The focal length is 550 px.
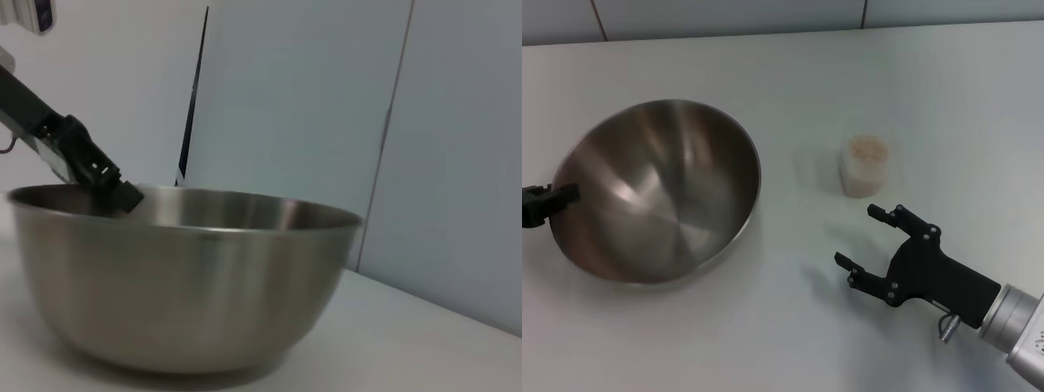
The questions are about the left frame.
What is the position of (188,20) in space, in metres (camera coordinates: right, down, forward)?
(-0.119, -0.287, 0.912)

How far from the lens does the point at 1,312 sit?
36.5cm

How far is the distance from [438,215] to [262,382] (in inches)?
14.02

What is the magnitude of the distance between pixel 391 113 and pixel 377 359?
1.133ft

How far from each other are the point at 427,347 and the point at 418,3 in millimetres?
396

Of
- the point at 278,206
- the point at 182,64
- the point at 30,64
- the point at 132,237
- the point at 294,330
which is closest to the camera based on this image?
the point at 132,237

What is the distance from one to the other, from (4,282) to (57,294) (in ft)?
0.505

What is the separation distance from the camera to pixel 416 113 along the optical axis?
0.641 m

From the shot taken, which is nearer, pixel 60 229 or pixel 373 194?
pixel 60 229

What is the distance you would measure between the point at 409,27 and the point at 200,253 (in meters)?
0.489

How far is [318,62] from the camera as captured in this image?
2.489ft

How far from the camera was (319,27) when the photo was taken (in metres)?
0.759

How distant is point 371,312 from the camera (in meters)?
0.529

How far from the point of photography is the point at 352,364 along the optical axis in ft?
1.282

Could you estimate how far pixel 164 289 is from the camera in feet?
0.905

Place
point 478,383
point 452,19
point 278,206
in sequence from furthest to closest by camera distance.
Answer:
point 452,19 > point 278,206 > point 478,383

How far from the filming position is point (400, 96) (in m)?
0.658

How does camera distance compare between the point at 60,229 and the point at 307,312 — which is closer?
the point at 60,229

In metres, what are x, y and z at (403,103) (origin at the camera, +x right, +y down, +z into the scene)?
(0.168, -0.109, 0.656)

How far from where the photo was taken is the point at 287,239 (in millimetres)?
287

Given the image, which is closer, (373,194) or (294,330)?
(294,330)

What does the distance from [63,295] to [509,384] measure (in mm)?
325

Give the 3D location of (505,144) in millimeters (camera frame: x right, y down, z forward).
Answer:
(247, -52, 564)
